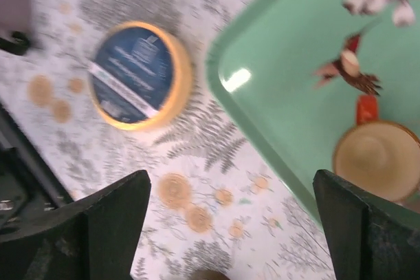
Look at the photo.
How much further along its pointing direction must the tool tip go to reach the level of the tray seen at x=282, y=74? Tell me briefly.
15.2 centimeters from the fingertips.

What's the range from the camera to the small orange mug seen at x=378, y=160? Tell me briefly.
It's roughly 22.2 centimeters from the lens.

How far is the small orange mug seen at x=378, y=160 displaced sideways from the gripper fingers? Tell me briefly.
11.0 centimeters to the right, roughly.

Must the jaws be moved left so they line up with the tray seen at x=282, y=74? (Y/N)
N

